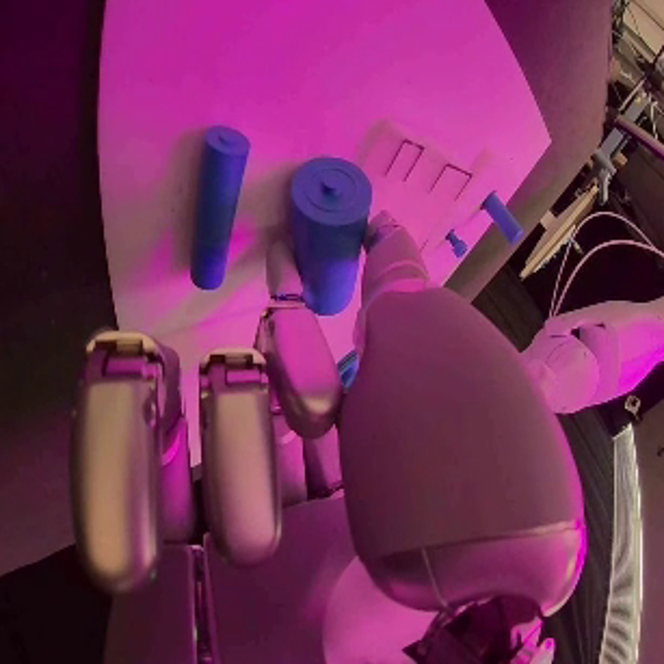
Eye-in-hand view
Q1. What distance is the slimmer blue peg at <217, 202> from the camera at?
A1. around 8.2cm

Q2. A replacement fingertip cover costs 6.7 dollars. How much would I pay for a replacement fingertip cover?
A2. A replacement fingertip cover costs 6.7 dollars.

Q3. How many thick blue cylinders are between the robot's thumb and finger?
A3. Just one.

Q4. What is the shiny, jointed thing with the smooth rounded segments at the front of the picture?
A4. It is a robotic hand with metallic-looking fingers.

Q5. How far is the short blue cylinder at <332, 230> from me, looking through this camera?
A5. around 10.5cm

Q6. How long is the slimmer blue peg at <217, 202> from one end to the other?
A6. around 4.9cm

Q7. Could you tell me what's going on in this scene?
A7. A robotic hand is reaching over a pale table lit in strong pink light, with its thumb and a finger around a thick blue cylinder. Other blue pieces and a pale slotted object sit nearby. The surroundings are dark, with cables and equipment off to the right.

